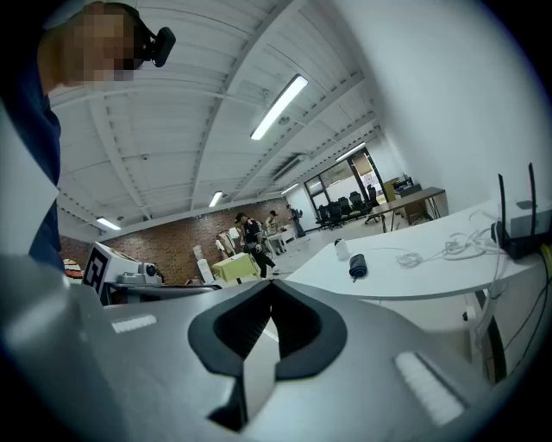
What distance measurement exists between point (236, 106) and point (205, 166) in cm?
156.5

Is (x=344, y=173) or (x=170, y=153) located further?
(x=344, y=173)

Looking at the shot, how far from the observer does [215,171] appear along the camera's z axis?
3.031 metres

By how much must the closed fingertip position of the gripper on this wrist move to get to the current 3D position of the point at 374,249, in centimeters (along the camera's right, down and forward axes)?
(55.1, 11.9, 48.4)

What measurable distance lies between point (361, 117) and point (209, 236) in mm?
6134

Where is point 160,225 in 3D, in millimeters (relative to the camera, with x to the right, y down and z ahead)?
(-3815, 292, 3610)

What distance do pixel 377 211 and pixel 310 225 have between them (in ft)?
12.078

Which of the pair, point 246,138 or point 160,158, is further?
point 246,138

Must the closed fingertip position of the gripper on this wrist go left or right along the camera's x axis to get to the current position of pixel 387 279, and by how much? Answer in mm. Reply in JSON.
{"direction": "right", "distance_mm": 395}

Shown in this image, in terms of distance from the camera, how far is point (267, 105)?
1.561 metres

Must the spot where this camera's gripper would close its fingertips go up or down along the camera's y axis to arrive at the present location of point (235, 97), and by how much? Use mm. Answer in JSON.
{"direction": "up", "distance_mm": 1513}

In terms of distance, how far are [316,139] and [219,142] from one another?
262.5cm

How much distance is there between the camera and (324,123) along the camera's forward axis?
260.2cm

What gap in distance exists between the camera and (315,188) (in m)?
4.985

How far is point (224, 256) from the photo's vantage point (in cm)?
424.4

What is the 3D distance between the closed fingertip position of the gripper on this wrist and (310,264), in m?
0.768

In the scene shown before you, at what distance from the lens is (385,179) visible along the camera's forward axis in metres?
3.619

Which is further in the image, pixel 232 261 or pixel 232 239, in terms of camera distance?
pixel 232 239

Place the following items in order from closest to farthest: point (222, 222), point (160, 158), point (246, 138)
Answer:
point (160, 158), point (246, 138), point (222, 222)

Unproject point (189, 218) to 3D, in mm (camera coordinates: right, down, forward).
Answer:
(-3041, 61, 4243)

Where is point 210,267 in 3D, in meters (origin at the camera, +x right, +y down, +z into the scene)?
(-2.216, 1.745, 4.131)

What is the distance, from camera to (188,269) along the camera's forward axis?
3.721m

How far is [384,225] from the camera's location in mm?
1541

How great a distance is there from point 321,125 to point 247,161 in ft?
6.734

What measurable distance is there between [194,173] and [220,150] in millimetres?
877

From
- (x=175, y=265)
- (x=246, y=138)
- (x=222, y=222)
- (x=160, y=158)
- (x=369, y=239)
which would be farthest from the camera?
(x=222, y=222)

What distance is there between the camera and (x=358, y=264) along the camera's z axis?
1.507 ft
